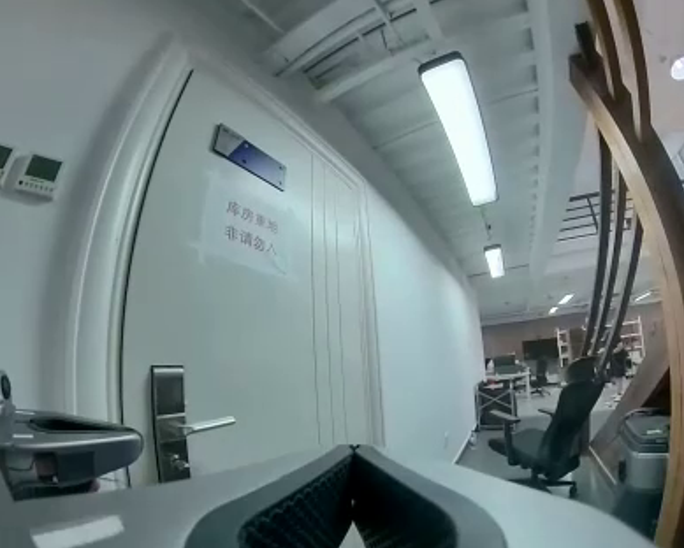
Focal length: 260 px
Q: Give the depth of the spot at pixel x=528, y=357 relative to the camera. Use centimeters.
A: The camera is 330.7 cm from the spot at pixel x=528, y=357.
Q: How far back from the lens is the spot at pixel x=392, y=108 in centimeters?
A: Close to 143.5 cm.
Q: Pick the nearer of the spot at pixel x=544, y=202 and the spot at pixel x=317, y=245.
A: Going with the spot at pixel x=317, y=245.
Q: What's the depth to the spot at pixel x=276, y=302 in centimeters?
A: The depth is 75.0 cm.
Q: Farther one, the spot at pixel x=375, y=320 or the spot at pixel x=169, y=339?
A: Probably the spot at pixel x=375, y=320.
